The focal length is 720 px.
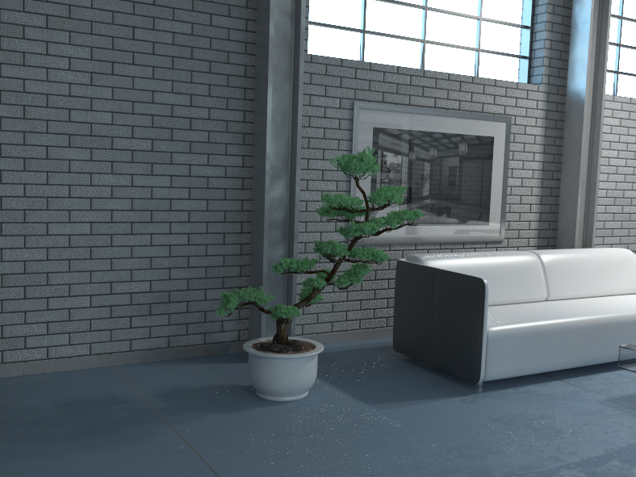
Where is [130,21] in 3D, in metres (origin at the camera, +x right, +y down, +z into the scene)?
(-1.09, -1.27, 4.26)

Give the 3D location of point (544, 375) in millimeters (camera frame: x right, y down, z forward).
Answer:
(1421, 862, 4421)

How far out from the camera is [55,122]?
4.12 meters

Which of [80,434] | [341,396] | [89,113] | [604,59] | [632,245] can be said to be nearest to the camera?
[80,434]

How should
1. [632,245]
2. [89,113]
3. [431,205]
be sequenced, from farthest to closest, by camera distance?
[632,245] > [431,205] > [89,113]

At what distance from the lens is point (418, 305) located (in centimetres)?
449

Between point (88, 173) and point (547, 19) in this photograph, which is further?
point (547, 19)

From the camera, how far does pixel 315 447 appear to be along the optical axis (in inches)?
125

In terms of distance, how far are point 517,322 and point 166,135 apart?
7.85ft

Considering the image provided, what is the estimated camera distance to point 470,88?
5.51m

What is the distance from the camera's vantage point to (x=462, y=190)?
5.55 metres

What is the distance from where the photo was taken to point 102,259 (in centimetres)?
432

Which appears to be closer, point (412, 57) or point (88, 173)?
point (88, 173)

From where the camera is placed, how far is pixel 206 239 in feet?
15.1

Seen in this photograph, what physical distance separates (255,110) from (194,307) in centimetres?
131

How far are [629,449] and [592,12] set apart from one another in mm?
3769

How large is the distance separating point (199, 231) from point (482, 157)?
2368mm

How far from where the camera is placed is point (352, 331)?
5.21 metres

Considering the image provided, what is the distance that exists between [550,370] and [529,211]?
199 centimetres

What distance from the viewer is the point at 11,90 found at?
4.00 meters

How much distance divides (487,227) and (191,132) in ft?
8.32

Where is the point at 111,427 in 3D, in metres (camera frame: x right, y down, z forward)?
(-0.96, 0.88, 3.38)

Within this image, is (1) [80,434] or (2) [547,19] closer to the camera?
(1) [80,434]
